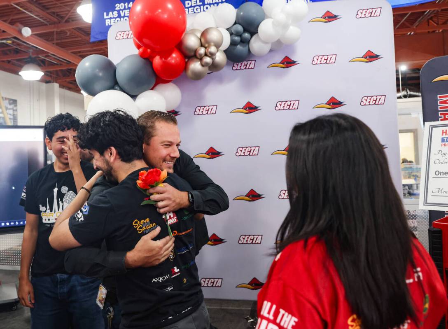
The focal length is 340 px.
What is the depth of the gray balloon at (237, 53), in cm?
264.3
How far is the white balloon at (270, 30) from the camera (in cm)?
248.0
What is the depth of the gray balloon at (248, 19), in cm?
252.5
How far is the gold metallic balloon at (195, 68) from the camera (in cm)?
254.5
